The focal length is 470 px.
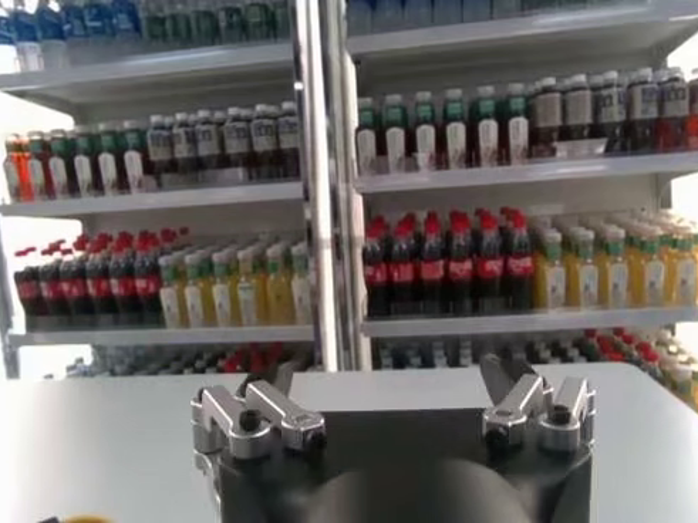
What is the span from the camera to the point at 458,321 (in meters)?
1.129

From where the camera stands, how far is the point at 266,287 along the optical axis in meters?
1.252

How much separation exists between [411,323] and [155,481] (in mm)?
781

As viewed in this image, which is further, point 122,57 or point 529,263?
point 122,57

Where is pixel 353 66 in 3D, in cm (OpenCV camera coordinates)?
(1.2, -48.8, 118.6)

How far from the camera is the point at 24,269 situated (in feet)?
4.429

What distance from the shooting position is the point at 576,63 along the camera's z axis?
4.378 feet

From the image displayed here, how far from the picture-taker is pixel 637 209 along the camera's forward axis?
1378mm

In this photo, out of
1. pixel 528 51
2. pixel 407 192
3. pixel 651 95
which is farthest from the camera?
pixel 407 192

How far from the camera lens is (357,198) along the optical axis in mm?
1191

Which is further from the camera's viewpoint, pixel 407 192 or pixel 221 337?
pixel 407 192

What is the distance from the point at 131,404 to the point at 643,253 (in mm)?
1088

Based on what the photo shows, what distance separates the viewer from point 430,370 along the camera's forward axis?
64.1cm

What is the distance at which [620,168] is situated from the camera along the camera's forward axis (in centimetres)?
104.1

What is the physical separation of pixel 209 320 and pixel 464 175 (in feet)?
2.485

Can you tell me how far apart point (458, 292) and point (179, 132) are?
0.826 metres

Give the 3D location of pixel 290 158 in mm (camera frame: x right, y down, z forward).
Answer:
(-149, -265, 1232)

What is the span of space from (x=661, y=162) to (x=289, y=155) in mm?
889

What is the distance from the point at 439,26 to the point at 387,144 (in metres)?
0.301

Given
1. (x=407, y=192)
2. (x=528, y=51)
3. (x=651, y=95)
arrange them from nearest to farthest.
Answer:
(x=651, y=95)
(x=528, y=51)
(x=407, y=192)

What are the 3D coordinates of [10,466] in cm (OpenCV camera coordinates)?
(-34.7, 21.1, 50.0)

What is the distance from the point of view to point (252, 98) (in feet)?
4.851

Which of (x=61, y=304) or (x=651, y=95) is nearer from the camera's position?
(x=651, y=95)
